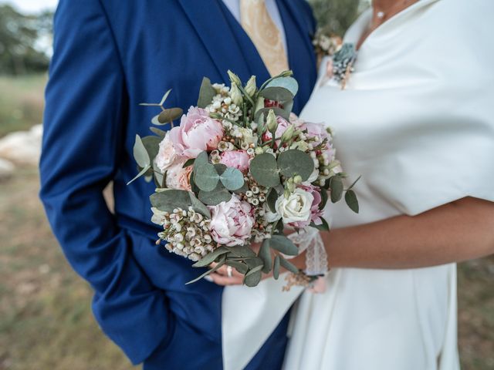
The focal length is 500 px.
Let me know the depth of the eucalyptus leaf located at <170, 200>.
Answer: about 66.6 centimetres
Depth check: is the pink peony located at <231, 222> in front of the boutonniere located at <343, 63> from the camera's point of view? Reply YES or NO.
Answer: YES
Need to know how much deeper the surface at <353, 109> is than the bridal bouquet located at <239, 176>.
Answer: about 21.7 centimetres
